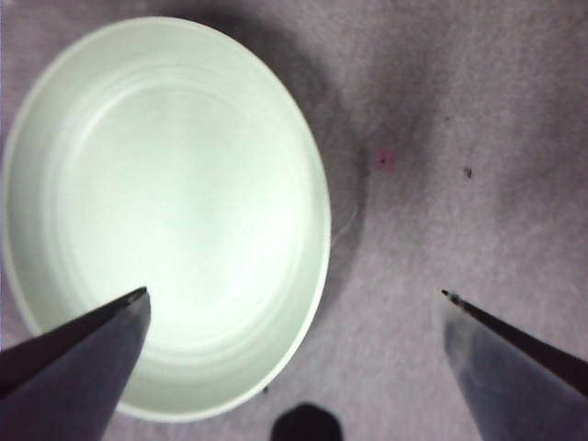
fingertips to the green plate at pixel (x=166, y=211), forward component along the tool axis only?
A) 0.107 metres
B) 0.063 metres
A) 0.107 metres
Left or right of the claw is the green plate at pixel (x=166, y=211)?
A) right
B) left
B) left
